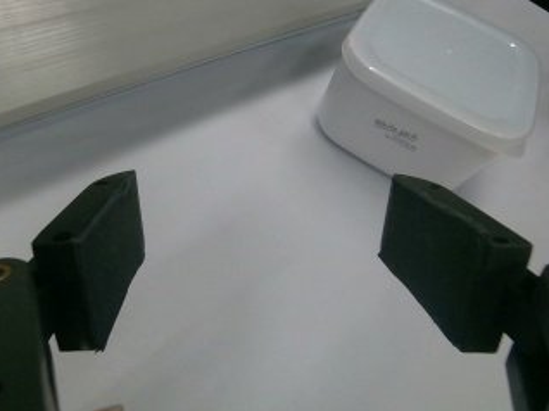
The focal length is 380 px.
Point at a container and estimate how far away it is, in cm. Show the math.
Pixel: (427, 107)
Edge pixels: (342, 60), (530, 130)
Span in pixels = sqrt((530 - 342)^2 + (130 - 60)^2) = 201 px
Actual span: about 10.5 cm
Depth = focal length * actual span / span in pixels = 380 * 10.5 / 201 = 19.9 cm
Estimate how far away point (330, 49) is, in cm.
31.6
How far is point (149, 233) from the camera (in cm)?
19.3
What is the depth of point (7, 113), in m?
0.200
